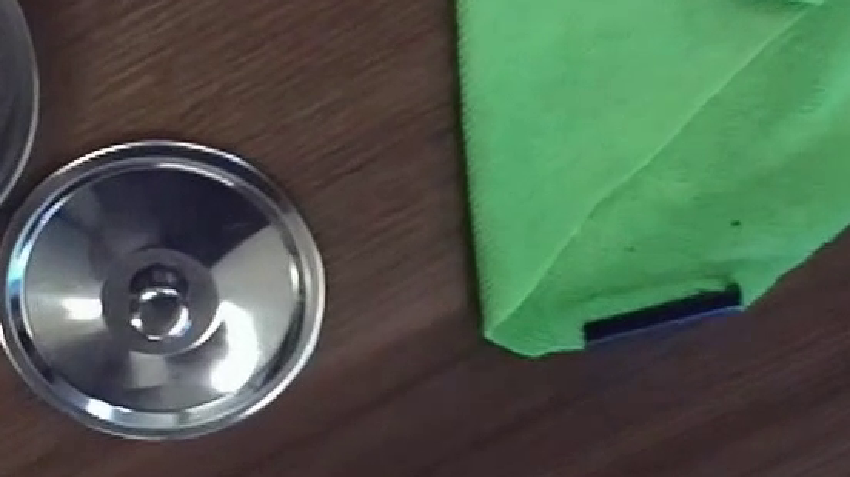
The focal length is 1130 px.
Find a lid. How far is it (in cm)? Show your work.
Position in the image: (159, 293)
Edge pixels: (159, 142), (159, 437)
Apparent span = 437 - 142 = 295 px
Physical span ≈ 9.0 cm
Distance from the camera = focal length × physical span / apparent span = 1130 × 9.0 / 295 = 34.5 cm
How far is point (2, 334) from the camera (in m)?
0.33
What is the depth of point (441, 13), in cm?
29.5
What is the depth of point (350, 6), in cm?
29.3
